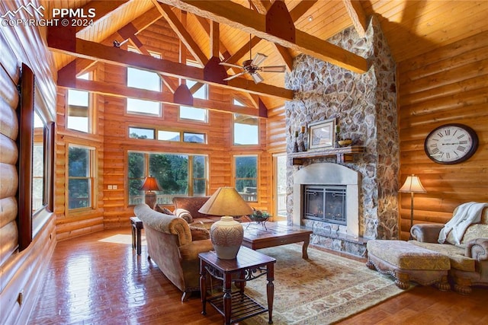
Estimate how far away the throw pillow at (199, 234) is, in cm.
327.8
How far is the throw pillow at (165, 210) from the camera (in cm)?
457.8
